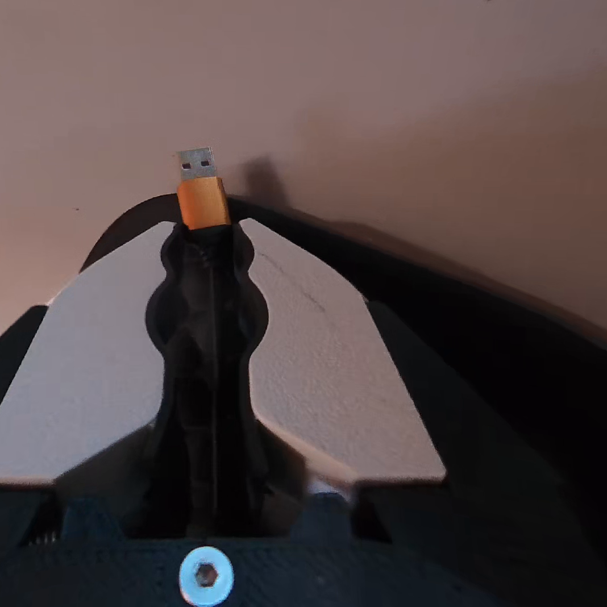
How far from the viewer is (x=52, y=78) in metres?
0.188

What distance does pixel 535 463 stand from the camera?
0.246 feet

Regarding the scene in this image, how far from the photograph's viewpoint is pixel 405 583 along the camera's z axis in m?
0.055

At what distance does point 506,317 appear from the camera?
0.125 m

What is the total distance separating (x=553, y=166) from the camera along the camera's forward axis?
13.7 cm

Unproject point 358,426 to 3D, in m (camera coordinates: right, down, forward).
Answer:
(0.007, 0.018, 0.075)

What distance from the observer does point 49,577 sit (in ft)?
0.156

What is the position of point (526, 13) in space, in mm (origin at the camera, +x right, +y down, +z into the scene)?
(62, -86, 143)

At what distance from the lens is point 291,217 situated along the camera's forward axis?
5.62 inches

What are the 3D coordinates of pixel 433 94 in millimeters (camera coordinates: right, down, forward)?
(37, -65, 146)

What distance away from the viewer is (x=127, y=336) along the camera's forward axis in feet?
0.268

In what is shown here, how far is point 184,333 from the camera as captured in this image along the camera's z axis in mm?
137
